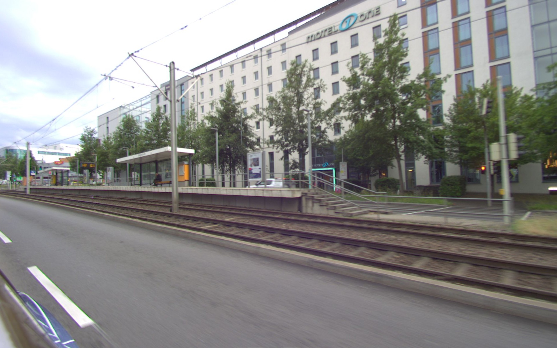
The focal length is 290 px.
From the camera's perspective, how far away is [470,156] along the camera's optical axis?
23.7 m

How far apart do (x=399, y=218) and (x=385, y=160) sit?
63.8 feet

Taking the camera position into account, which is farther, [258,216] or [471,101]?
[471,101]

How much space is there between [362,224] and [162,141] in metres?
50.1

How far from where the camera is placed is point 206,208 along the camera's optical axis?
1671 cm

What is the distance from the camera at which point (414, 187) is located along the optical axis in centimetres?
3200

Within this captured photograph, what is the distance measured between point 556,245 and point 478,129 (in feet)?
65.0

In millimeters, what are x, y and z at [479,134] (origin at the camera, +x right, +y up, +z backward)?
(16361, 2941, -23019)

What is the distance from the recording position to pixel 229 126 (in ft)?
124

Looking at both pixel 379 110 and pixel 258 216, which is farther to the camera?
pixel 379 110

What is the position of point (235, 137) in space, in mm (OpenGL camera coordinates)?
(-4916, 4389, -37188)

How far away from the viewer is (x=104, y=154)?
67.5 meters

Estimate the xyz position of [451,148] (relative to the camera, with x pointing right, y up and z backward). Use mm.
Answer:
(15948, 2118, -26030)

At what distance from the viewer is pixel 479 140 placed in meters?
25.2

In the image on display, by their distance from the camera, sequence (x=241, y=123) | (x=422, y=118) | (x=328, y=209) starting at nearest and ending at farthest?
(x=328, y=209) → (x=422, y=118) → (x=241, y=123)

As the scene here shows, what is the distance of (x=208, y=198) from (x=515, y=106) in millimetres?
24312

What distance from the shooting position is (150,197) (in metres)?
24.8

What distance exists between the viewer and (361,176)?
3623cm

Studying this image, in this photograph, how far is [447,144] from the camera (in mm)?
26786

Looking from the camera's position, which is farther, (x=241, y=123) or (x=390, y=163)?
(x=241, y=123)

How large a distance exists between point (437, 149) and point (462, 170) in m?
9.48

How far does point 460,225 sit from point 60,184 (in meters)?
60.7

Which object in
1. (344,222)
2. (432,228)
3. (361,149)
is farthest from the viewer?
(361,149)
